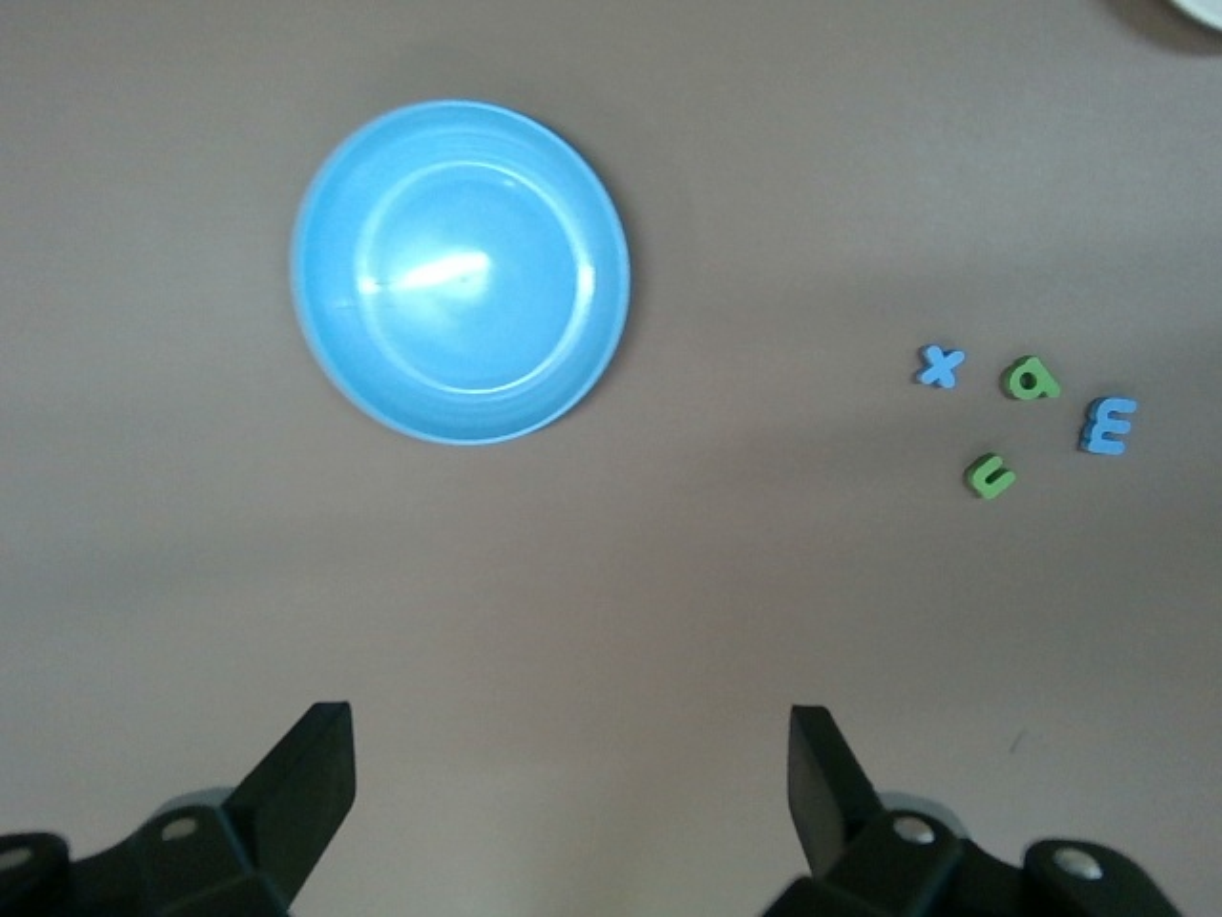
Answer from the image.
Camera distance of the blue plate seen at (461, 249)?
455 millimeters, roughly.
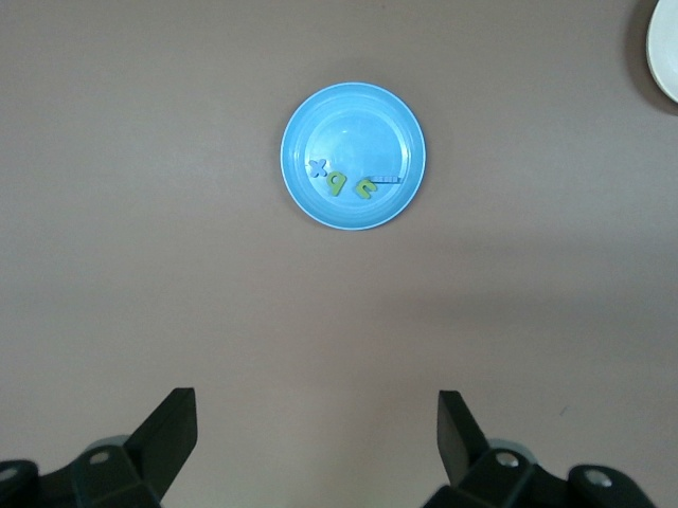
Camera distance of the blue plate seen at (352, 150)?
583 millimeters, roughly.
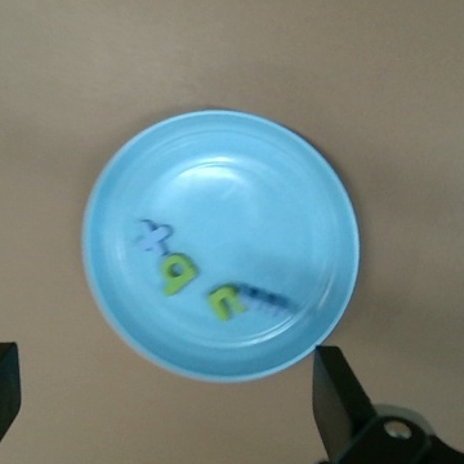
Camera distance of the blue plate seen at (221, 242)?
381 millimeters, roughly.
